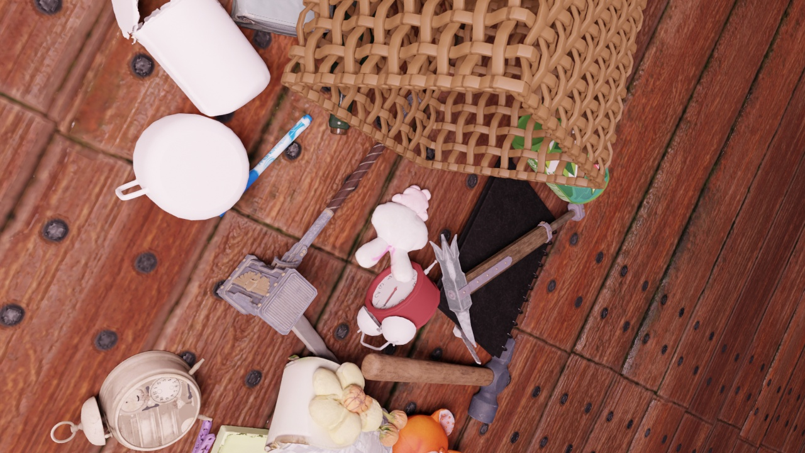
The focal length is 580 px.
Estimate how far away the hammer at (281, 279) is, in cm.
63.1
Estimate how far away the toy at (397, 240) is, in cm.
69.5
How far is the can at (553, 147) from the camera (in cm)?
80.3
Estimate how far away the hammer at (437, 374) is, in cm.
75.9
